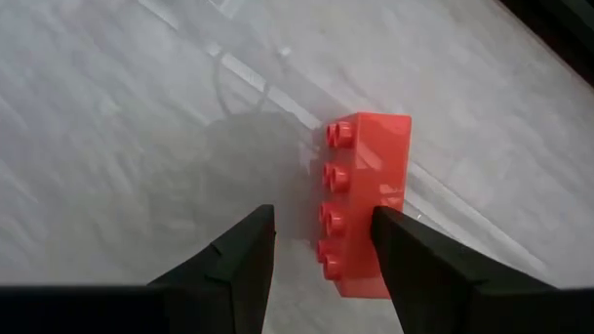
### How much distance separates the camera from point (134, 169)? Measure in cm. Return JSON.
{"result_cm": 12.8}

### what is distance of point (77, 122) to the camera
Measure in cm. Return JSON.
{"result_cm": 12.4}

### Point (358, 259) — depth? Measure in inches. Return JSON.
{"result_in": 4.2}

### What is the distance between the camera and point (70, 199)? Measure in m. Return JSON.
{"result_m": 0.127}

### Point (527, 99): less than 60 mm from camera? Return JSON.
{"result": false}

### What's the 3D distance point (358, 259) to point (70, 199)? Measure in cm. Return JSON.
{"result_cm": 11.6}

